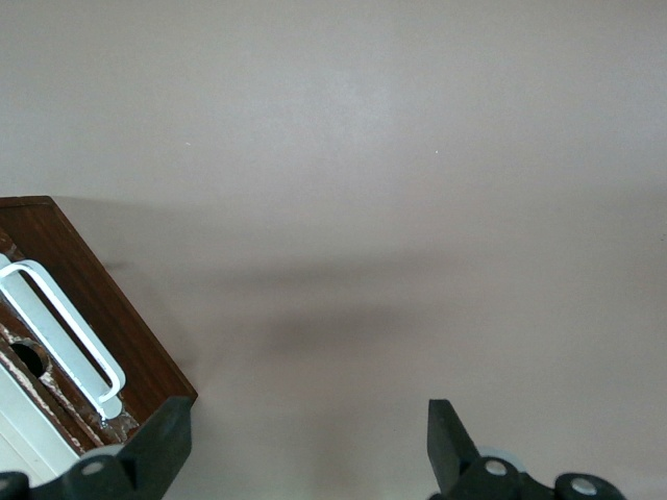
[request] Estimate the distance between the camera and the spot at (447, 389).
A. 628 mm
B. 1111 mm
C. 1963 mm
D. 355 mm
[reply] A.
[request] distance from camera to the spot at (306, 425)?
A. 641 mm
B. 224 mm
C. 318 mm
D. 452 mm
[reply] A.
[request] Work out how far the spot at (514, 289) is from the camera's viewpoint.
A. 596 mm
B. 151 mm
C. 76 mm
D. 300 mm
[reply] A.
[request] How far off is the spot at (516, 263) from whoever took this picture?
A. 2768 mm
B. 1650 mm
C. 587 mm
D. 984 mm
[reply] C.
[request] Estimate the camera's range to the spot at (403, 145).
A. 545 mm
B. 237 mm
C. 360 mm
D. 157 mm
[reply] A.
